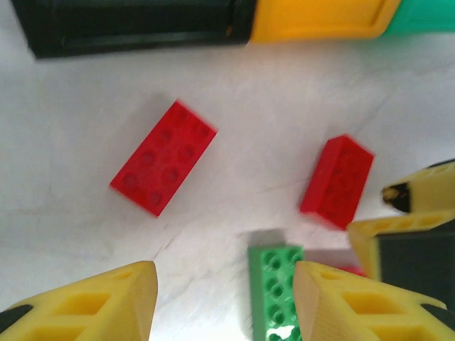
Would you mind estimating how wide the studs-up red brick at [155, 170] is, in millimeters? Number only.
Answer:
31
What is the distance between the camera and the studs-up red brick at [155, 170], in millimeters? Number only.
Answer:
155
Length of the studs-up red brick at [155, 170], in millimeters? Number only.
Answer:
61
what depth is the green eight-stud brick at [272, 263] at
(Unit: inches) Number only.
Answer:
6.9
